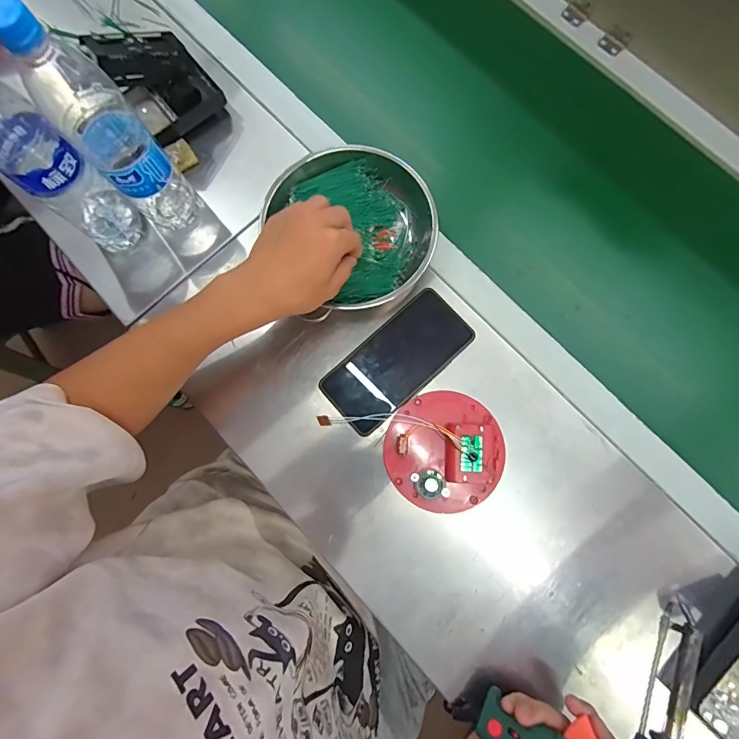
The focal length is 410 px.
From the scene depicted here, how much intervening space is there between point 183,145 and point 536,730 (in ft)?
2.293

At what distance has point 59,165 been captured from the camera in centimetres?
36.3

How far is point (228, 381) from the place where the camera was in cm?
49.3

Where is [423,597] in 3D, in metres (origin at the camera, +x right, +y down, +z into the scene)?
(0.053, 0.225, 0.402)

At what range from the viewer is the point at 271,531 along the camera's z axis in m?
0.483

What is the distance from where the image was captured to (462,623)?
0.401 meters

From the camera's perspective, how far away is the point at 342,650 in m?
0.429

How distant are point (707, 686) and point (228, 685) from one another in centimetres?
41.9

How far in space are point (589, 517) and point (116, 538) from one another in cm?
45.6

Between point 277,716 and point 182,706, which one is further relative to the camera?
point 277,716

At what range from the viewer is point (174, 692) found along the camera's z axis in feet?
0.697

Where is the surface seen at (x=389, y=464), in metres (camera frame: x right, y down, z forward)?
(0.021, 0.098, 0.423)

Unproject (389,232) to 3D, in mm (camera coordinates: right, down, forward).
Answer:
(23, -159, 472)

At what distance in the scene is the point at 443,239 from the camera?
46.5 centimetres

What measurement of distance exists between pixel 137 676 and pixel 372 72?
3.724 ft

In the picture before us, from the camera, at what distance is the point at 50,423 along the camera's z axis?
0.290 m

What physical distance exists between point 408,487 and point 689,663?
0.261 m

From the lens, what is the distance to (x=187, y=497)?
0.496 m

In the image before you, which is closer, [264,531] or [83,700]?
[83,700]

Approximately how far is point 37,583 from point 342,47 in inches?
45.05

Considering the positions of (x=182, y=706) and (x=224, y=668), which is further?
(x=224, y=668)

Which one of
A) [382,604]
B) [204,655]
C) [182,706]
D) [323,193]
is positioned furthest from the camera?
[323,193]

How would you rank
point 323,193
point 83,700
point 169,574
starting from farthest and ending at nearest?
1. point 323,193
2. point 169,574
3. point 83,700
